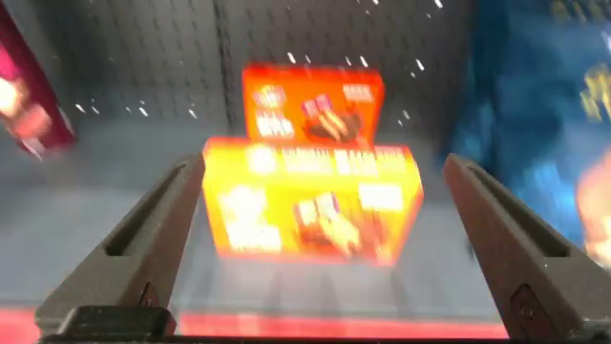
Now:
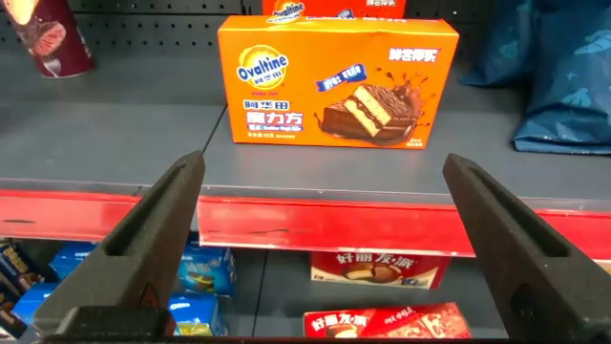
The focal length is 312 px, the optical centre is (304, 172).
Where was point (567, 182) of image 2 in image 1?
hidden
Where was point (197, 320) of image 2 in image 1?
out of view
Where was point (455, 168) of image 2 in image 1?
on the gripper
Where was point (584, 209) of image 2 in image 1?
hidden
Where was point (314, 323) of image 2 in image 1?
out of view
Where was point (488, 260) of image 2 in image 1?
on the gripper
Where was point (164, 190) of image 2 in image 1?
on the gripper
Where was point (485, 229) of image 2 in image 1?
on the gripper
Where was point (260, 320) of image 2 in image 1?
out of view
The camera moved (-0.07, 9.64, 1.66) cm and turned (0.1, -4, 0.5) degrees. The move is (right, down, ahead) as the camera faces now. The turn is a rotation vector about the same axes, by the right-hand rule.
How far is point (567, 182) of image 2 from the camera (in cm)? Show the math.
In image 1: hidden, so can't triangulate
Depth ≈ 28.8 cm
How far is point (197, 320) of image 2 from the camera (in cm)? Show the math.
In image 1: out of view, so can't triangulate
Depth ≈ 52.7 cm
